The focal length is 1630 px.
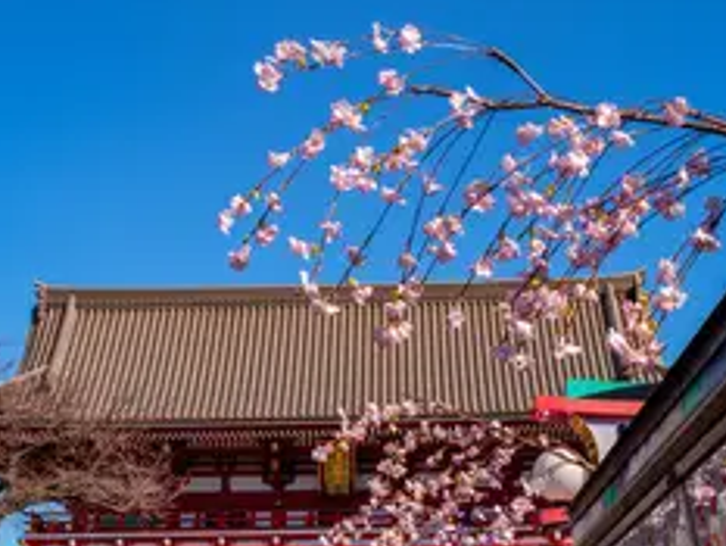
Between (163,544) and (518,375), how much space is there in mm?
8869

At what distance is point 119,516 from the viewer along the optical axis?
3328 centimetres

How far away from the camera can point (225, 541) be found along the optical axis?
110 feet

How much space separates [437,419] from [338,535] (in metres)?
4.39

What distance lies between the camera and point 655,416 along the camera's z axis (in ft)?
22.7

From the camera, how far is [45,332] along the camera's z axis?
39947 millimetres

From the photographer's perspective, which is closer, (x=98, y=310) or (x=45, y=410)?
(x=45, y=410)

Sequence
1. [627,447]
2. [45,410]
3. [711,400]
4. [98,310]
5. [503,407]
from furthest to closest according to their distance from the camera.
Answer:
[98,310] → [503,407] → [45,410] → [627,447] → [711,400]

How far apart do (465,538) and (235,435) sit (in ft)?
38.6

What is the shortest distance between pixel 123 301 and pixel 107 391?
524 cm

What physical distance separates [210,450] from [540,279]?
27.4 metres

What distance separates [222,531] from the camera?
1324 inches

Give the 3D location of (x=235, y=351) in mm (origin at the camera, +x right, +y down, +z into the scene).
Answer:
(-3042, 1857, 38778)

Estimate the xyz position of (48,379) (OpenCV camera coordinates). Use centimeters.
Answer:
(-682, 229, 3517)

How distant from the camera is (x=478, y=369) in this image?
1471 inches

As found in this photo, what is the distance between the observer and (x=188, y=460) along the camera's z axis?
34.8m

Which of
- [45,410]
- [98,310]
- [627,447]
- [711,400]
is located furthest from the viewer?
[98,310]

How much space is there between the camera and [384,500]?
107ft

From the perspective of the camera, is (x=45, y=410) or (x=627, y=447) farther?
(x=45, y=410)

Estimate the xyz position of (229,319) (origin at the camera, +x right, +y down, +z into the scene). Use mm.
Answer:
(-3339, 1171, 40646)

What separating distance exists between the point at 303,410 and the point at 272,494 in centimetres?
193

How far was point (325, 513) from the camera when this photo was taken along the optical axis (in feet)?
112
